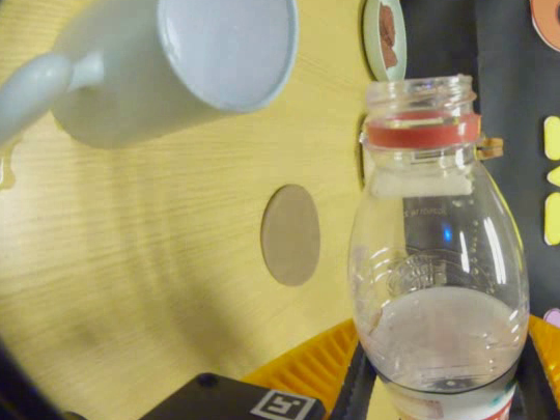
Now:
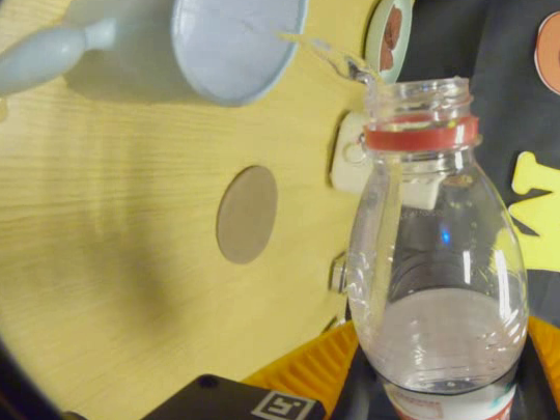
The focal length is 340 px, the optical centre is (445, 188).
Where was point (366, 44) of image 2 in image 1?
[365, 45]
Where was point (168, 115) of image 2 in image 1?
[185, 151]
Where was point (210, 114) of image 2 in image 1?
[227, 142]
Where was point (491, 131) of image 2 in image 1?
[510, 103]
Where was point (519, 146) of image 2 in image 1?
[543, 112]
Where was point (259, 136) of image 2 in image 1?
[284, 154]
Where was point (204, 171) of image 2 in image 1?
[238, 199]
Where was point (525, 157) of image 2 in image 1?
[551, 121]
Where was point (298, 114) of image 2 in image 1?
[316, 125]
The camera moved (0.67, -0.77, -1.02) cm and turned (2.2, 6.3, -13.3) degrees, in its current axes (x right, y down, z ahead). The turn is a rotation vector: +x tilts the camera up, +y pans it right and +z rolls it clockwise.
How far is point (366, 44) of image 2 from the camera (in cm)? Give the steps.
Same point in image 1: (365, 45)
Lens distortion: too large to triangulate
Depth by eye ≈ 54.4 cm
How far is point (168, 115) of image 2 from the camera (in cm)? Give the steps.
Same point in image 1: (185, 151)
Lens distortion: too large to triangulate
Depth by eye ≈ 20.2 cm
